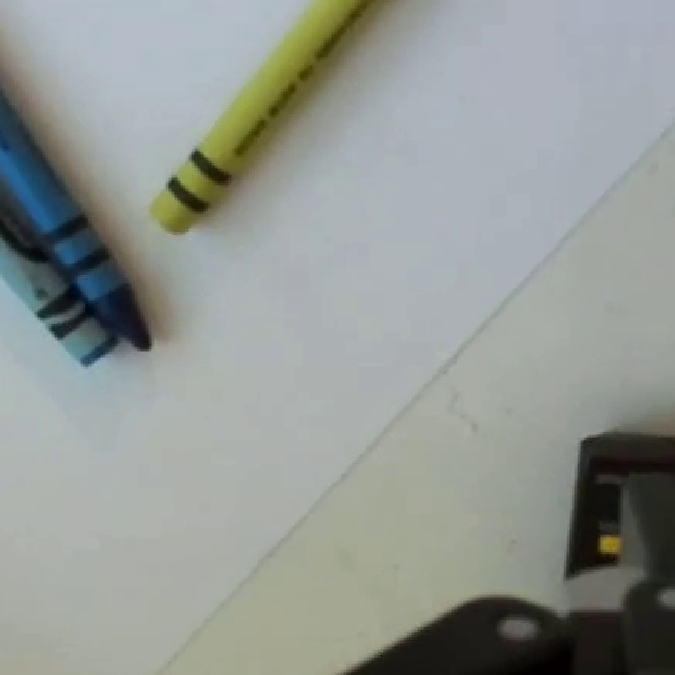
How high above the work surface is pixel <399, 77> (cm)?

around 0.0 centimeters

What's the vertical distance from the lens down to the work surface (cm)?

around 20.0 centimeters

